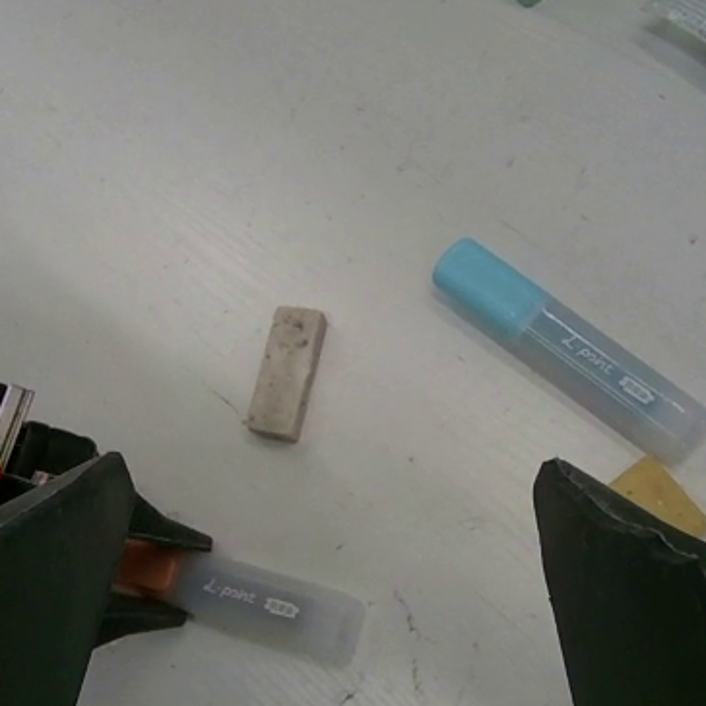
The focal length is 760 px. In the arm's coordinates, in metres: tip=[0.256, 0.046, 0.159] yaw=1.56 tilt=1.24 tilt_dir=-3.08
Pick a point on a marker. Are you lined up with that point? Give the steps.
Marker: at (545, 334)
Going straight down, the gripper lands at: (429, 568)
Offset right in the picture ~ 0.048 m
Offset up in the picture ~ 0.085 m
Picture right, in the arm's axes = (cos(yaw), sin(yaw)) = (cos(1.56), sin(1.56)) = (0.011, 1.000)
Picture up, in the arm's axes = (-sin(yaw), cos(yaw)) = (-1.000, 0.011)
Move = offset right * picture right + offset up * picture up = 0.048 * (0.011, 1.000) + 0.085 * (-1.000, 0.011) = (-0.084, 0.049) m
New position = tip + move = (0.256, 0.046) + (-0.084, 0.049) = (0.172, 0.095) m
Length of the move = sqrt((-0.084)**2 + 0.049**2) = 0.097 m
Lined up (within 0.02 m)? 0.097 >= 0.02, so no
